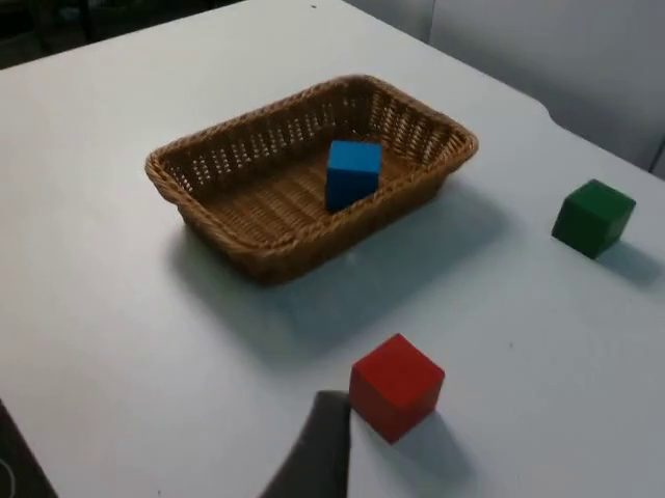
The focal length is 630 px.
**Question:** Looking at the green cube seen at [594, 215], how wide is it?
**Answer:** about 66 mm

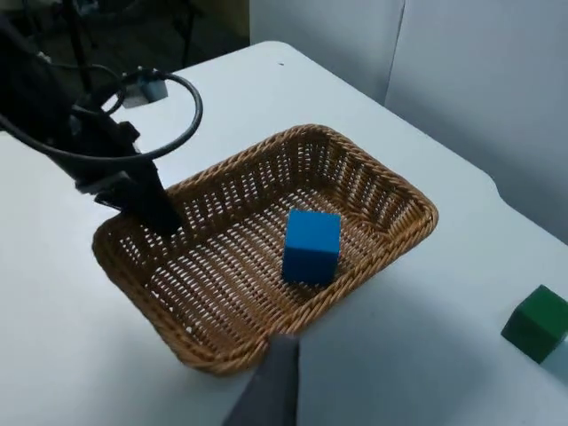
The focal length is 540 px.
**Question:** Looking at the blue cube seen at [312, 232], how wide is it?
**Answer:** about 52 mm

